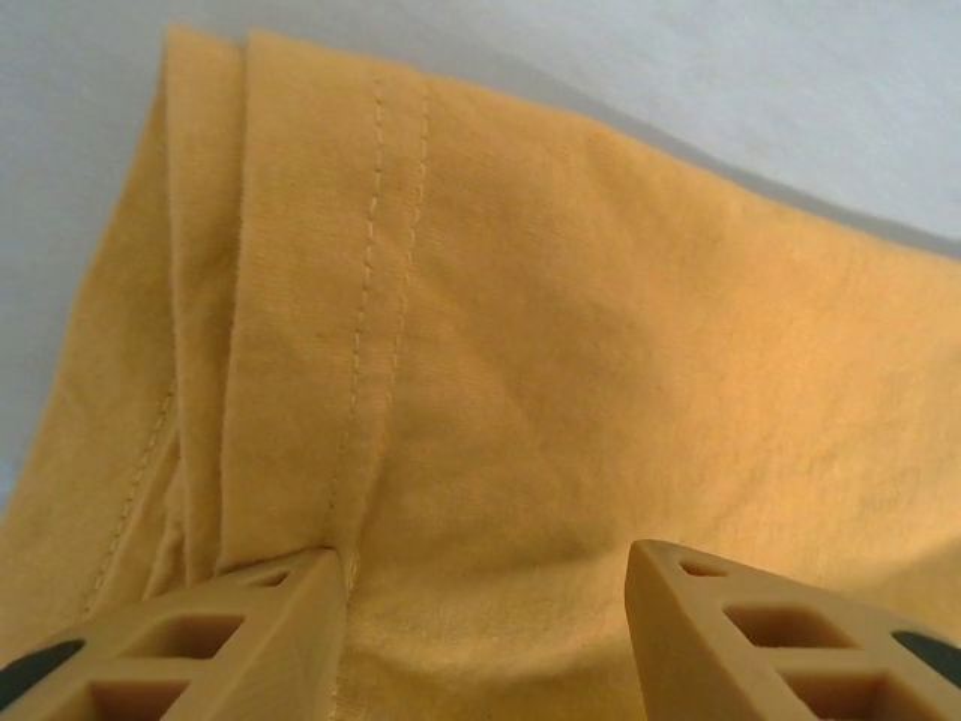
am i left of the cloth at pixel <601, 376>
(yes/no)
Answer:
Yes
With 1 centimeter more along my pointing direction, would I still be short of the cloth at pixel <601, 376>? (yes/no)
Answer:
Yes
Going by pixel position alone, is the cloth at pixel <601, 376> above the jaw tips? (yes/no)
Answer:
Yes
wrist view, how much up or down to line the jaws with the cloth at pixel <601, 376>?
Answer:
2.4 centimeters up
